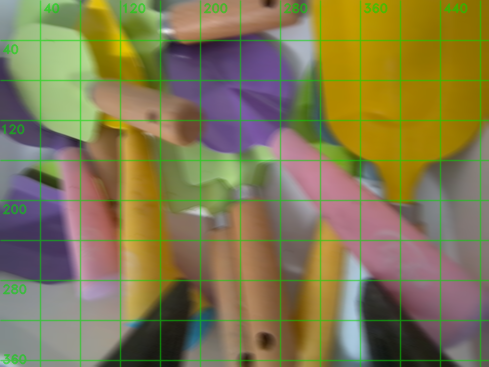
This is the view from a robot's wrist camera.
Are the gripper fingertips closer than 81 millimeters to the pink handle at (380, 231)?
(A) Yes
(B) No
A
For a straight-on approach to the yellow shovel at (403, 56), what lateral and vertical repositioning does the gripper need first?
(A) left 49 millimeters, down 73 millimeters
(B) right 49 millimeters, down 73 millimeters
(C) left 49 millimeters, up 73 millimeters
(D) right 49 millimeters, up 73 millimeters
D
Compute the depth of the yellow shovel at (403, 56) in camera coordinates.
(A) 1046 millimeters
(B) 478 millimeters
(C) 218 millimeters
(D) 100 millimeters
D
